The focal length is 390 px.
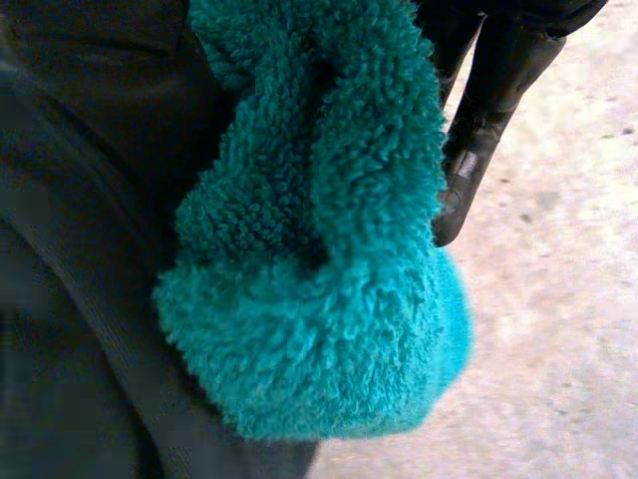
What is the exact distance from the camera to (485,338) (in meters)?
0.52

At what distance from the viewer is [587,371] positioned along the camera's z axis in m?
0.49

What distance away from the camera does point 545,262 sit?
0.48 meters

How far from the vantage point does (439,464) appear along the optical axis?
56.0 cm

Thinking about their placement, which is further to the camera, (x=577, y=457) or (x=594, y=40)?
(x=577, y=457)

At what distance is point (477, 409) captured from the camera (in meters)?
0.54

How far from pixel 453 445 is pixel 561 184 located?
381mm

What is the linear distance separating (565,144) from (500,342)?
0.851ft

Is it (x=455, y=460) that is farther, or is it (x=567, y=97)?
(x=455, y=460)

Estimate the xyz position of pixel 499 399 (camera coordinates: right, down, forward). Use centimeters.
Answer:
(24.9, 22.0, 52.6)

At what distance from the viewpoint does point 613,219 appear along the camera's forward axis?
46.0 cm

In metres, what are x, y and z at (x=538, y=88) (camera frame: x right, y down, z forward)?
(0.261, -0.173, 0.456)

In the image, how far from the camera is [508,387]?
1.707 feet

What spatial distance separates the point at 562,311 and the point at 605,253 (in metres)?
0.09

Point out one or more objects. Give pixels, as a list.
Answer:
- fluffy green cloth (319, 258)

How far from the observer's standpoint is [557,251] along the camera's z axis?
480mm

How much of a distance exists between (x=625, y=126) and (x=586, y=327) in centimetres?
24.4

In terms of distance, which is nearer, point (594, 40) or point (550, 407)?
point (594, 40)
